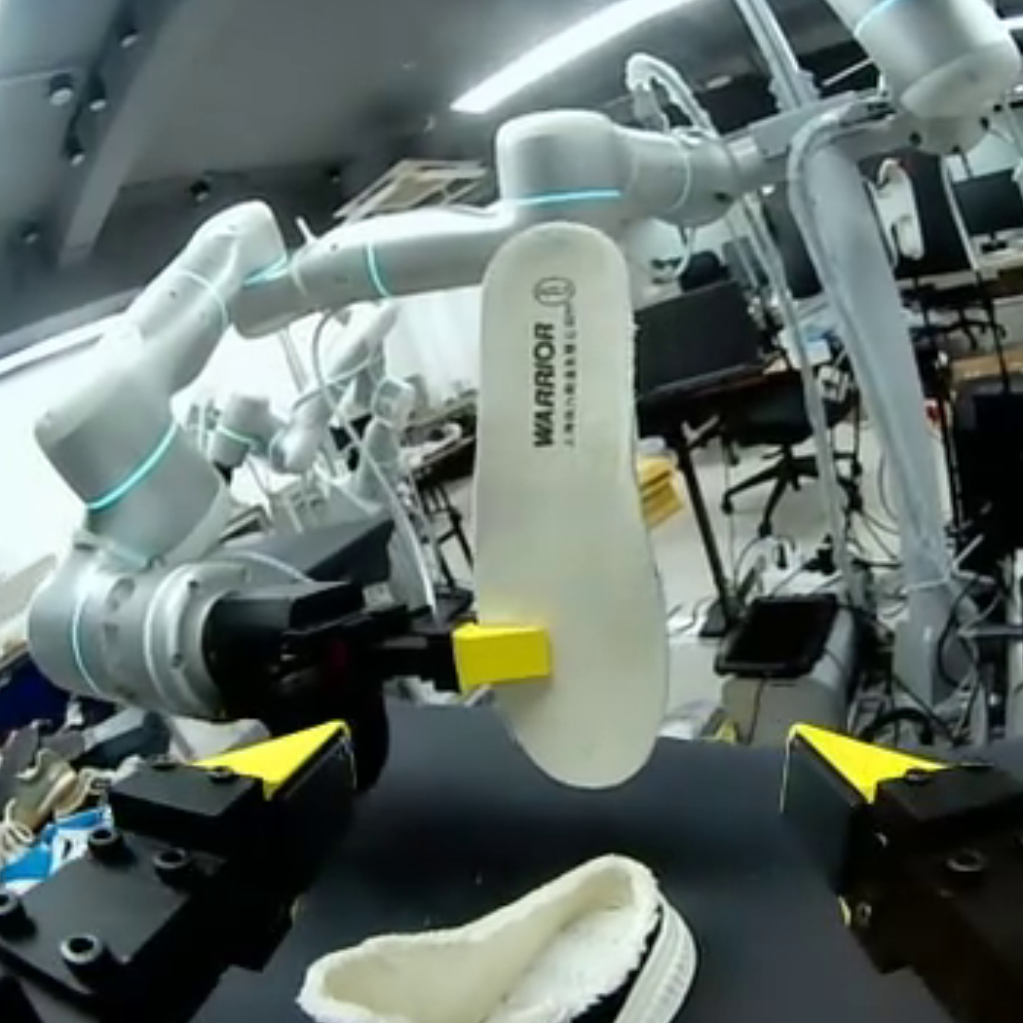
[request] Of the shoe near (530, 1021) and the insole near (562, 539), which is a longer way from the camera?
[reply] the insole
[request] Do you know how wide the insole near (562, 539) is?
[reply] 7.1 centimetres
